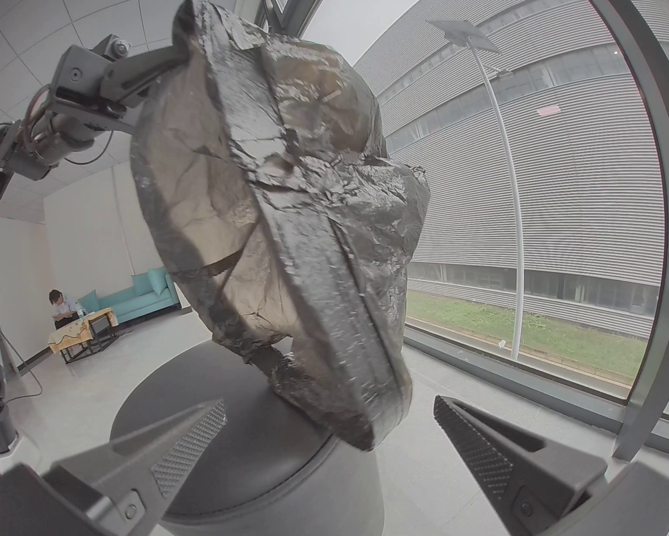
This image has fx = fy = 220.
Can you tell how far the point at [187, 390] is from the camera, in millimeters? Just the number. 200
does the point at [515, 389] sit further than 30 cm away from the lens Yes
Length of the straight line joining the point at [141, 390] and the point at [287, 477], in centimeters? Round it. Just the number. 23
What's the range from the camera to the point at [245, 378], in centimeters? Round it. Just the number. 22
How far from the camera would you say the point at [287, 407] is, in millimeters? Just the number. 170
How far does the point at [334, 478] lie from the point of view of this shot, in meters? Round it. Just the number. 0.13
